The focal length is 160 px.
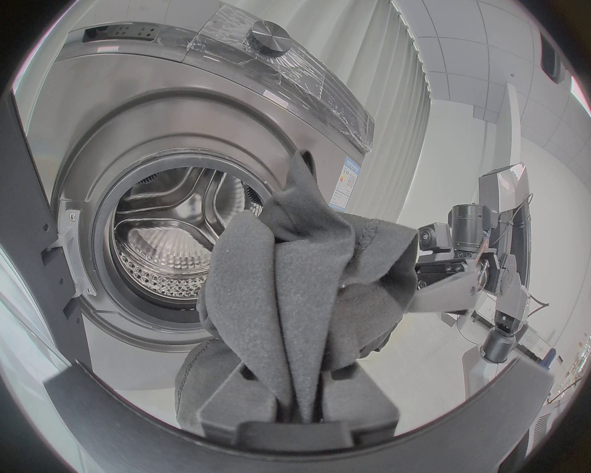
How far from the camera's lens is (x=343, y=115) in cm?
23.5

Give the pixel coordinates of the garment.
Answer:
(307, 283)

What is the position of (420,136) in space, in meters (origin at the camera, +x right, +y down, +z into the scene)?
(1.675, -1.344, 1.569)

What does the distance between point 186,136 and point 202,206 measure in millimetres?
329

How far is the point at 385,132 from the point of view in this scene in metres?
1.063

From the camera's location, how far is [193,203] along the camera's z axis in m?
0.416

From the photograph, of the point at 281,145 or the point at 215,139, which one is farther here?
the point at 281,145

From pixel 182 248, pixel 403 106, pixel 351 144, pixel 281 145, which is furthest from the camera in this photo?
pixel 403 106

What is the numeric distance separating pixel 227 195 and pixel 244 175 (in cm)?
32.1

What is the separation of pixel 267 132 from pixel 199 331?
38.6 centimetres

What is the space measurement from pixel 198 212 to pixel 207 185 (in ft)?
0.287

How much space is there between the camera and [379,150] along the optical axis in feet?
3.660

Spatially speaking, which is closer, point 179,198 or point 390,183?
point 179,198

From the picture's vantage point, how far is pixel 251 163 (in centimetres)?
20.8

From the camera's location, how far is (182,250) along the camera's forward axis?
17.71 inches

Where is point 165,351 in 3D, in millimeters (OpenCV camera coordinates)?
(-271, 241, 229)

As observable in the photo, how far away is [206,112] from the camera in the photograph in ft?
0.468

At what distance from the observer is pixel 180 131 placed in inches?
5.47
